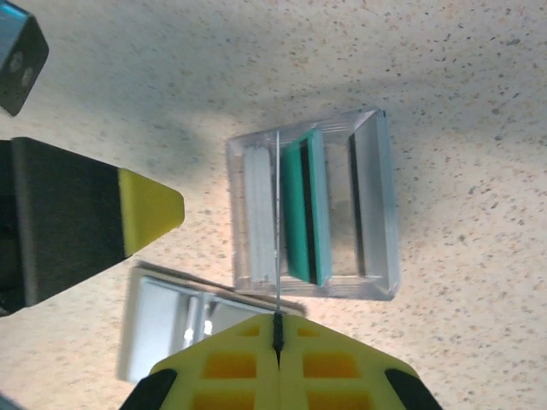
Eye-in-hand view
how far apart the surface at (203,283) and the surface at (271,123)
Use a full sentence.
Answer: From the surface at (203,283) to the surface at (271,123) it is 142 millimetres.
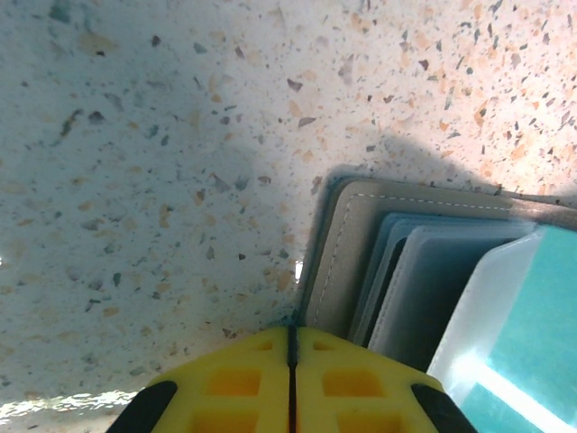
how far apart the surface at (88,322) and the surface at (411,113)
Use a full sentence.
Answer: From the surface at (88,322) to the surface at (411,113) it is 84 millimetres.
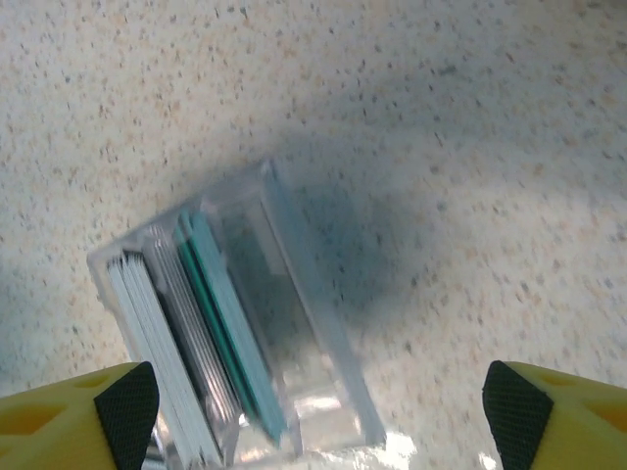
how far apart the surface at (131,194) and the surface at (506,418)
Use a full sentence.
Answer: From the surface at (131,194) to the surface at (506,418) it is 201 millimetres.
